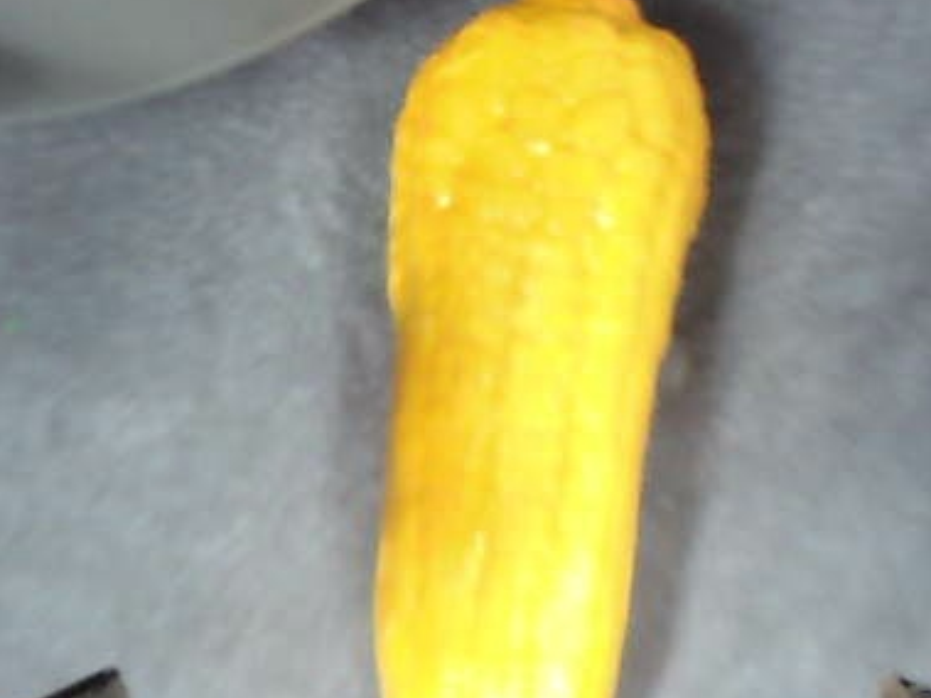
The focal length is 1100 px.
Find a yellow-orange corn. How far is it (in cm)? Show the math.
Pixel: (526, 431)
Edge pixels: (392, 438), (645, 453)
Size in pixels = sqrt((645 - 392)**2 + (453 - 438)**2) = 253 px
Actual size ~ 3.6 cm
Depth = focal length * actual size / size in pixels = 1100 * 3.6 / 253 = 15.7 cm
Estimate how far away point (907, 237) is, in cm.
17.4
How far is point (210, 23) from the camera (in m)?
0.134
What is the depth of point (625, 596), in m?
0.160
